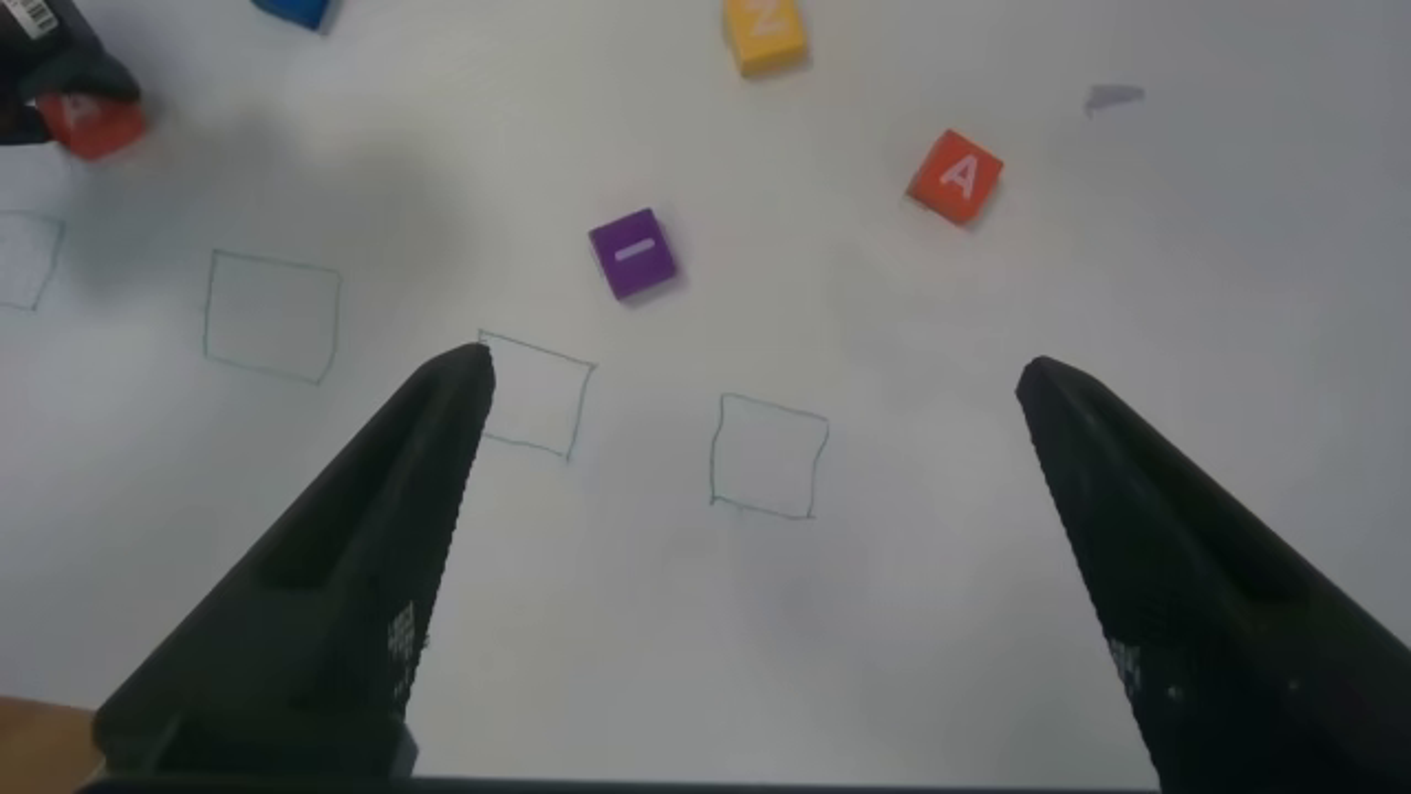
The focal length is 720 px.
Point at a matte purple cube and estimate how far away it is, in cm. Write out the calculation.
Position in the image: (629, 241)
Edges: (619, 221), (648, 287)
Apparent size = √((648 − 619)² + (287 − 221)²) = 72 px
Actual size ≈ 3.1 cm
Depth = focal length × actual size / apparent size = 720 × 3.1 / 72 = 31.0 cm
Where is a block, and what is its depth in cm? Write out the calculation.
Position in the image: (957, 175)
Edges: (937, 210), (976, 146)
Apparent size = √((976 − 937)² + (210 − 146)²) = 75 px
Actual size ≈ 3.2 cm
Depth = focal length × actual size / apparent size = 720 × 3.2 / 75 = 30.7 cm
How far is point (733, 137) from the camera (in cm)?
32.5
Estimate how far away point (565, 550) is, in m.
0.319
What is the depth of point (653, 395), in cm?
32.2
